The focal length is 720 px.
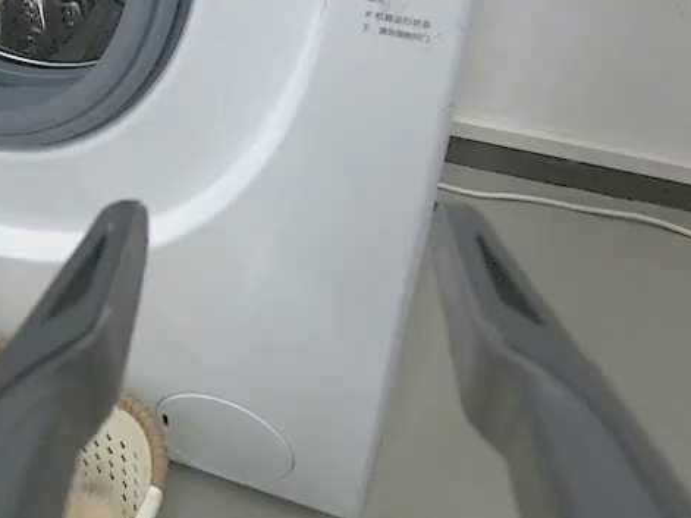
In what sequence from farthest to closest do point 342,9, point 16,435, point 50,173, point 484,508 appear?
1. point 484,508
2. point 50,173
3. point 342,9
4. point 16,435

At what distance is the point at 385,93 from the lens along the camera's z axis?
1.060ft

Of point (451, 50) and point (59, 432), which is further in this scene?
point (451, 50)

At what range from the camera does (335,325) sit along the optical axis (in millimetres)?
439

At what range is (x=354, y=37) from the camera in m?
0.308

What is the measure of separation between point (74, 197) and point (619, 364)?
58.0 cm

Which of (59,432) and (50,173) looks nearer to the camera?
(59,432)

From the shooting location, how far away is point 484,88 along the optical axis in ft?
2.998

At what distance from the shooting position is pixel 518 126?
3.076ft

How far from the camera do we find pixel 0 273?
1.618ft

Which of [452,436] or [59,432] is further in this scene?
[452,436]

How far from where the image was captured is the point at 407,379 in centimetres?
73.7

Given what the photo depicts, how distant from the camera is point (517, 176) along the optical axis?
97.6cm

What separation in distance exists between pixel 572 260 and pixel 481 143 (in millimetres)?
191

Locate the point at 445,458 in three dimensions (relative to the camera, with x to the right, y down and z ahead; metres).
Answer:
(0.088, 0.178, 0.685)

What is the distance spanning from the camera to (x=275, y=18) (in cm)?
33.0

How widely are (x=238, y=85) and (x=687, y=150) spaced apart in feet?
2.338

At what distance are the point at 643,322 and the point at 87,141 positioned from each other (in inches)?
25.27

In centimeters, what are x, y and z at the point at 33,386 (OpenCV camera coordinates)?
(-3.3, 1.3, 7.4)

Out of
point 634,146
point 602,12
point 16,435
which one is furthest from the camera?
point 634,146

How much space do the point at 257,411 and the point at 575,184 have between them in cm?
60.4

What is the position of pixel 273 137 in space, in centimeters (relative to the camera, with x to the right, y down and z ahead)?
(-3.7, -6.2, 35.9)

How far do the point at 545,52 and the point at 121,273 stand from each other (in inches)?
33.50
